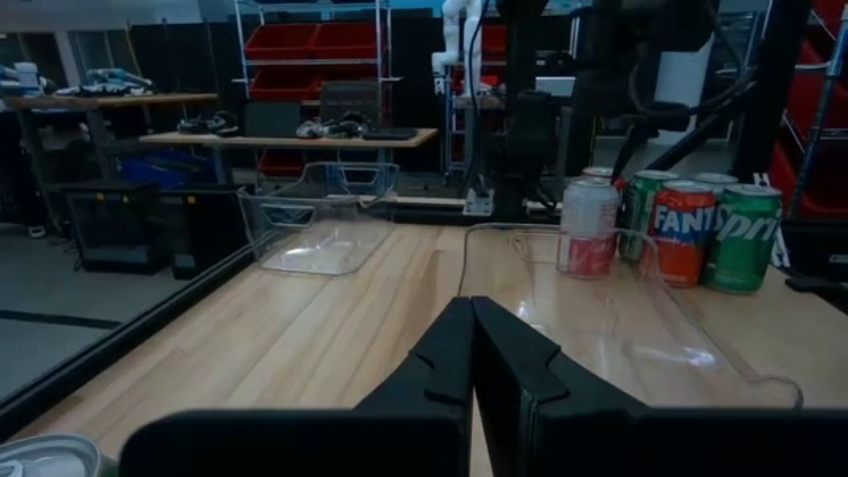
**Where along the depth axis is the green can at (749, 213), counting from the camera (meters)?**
It's about 0.474 m away.

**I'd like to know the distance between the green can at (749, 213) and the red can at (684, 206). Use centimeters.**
It's about 6.6 cm.

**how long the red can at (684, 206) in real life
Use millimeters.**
About 124 mm, I think.

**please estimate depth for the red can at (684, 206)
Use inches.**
Around 19.4 in.

